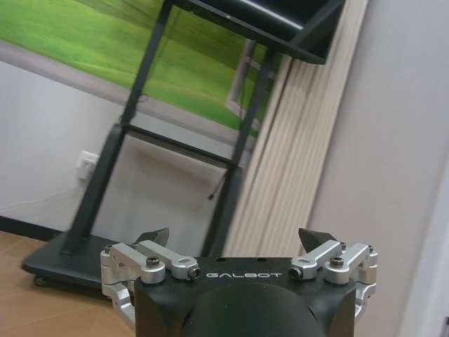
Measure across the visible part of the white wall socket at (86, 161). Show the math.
True size ≈ 12.0 cm
Edges: (81, 178), (89, 153)
Size in pixels = √((89 - 81)² + (178 - 153)²) = 26 px
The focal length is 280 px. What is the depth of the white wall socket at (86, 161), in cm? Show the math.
Distance = focal length · true size / size in pixels = 280 · 12.0 / 26 = 129.2 cm
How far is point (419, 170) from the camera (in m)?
0.922
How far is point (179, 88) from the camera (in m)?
1.343
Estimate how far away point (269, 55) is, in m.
1.310
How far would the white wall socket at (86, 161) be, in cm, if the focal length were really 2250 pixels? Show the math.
Distance = focal length · true size / size in pixels = 2250 · 12.0 / 26 = 1038.5 cm
